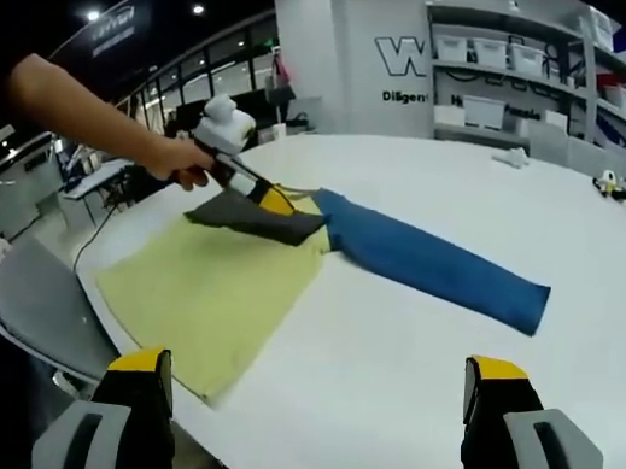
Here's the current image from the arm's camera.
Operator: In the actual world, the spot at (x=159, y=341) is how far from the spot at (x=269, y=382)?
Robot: Roughly 140 mm in a straight line.
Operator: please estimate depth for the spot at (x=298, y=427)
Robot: I'd say 152 mm.
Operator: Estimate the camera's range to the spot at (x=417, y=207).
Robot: 435 mm, roughly.
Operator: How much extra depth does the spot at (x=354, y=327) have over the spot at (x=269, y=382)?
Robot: By about 45 mm.
